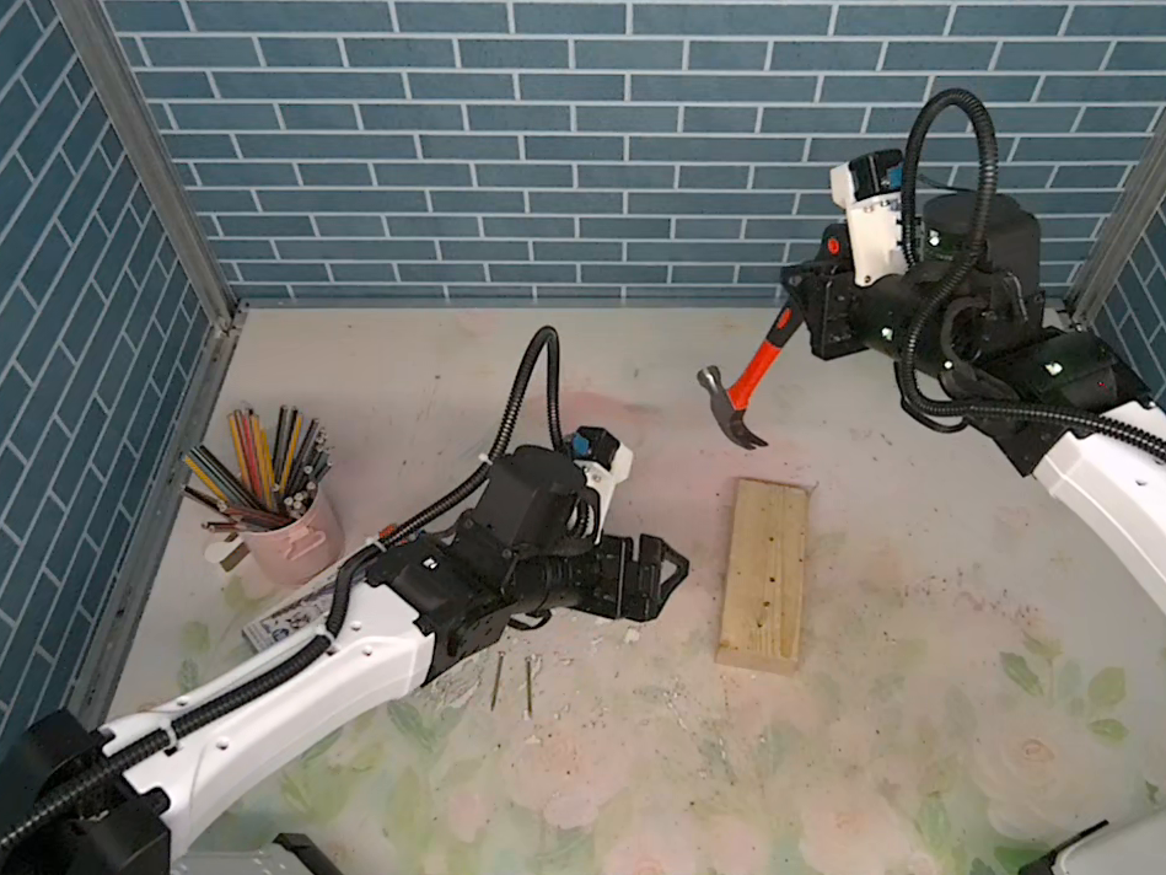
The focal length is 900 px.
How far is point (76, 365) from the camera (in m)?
0.943
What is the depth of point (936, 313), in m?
0.573
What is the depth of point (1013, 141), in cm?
108.3
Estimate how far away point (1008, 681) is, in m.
0.908
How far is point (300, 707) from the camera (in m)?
0.488
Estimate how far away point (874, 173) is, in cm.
63.0
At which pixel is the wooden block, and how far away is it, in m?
(761, 626), 0.898 m
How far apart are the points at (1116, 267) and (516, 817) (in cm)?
101.0
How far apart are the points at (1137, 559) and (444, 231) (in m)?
0.907
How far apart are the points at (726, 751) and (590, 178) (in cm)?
66.9
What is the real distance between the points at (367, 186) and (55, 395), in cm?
42.0
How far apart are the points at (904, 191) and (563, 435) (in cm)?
31.7
